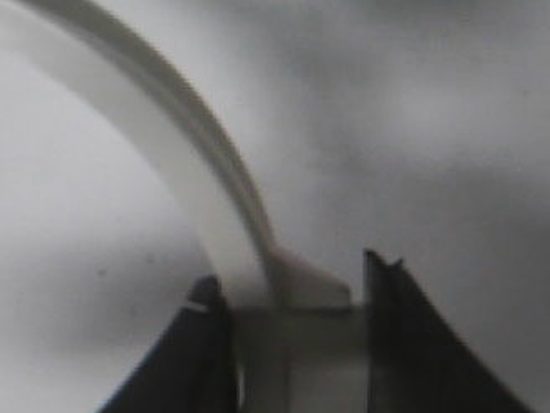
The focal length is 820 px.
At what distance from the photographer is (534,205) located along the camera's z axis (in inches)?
6.61

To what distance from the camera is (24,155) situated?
0.167 meters

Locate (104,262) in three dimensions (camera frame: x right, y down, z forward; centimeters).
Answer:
(-3.5, 1.1, 17.2)

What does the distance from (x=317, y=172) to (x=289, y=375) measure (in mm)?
64

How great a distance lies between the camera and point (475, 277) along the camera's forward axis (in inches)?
6.78

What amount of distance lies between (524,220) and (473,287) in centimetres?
1.7

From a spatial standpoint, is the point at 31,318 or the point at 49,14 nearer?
the point at 49,14

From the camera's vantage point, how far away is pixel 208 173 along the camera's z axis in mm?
102

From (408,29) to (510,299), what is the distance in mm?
60

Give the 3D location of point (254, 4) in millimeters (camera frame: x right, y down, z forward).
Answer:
(-4, -39, 158)

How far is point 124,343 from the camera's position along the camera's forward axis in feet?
0.579

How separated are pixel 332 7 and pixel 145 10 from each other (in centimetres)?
3.7

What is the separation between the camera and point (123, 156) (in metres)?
0.166

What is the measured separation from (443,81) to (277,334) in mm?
75

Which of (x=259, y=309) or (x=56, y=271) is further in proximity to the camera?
(x=56, y=271)

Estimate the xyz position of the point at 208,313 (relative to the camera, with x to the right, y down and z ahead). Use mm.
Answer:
(-8, 13, 102)

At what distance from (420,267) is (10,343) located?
0.281 feet

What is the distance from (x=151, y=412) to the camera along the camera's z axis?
8.3 centimetres

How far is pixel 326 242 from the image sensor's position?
170 millimetres

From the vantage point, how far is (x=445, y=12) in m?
0.158
